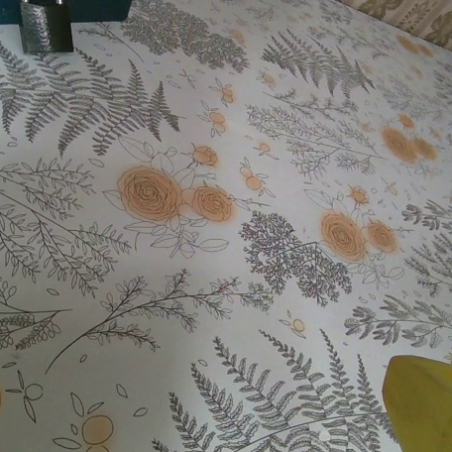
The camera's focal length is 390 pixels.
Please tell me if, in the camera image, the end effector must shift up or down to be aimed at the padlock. up
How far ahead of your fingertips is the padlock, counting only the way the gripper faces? 20.4 centimetres
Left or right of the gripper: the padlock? left
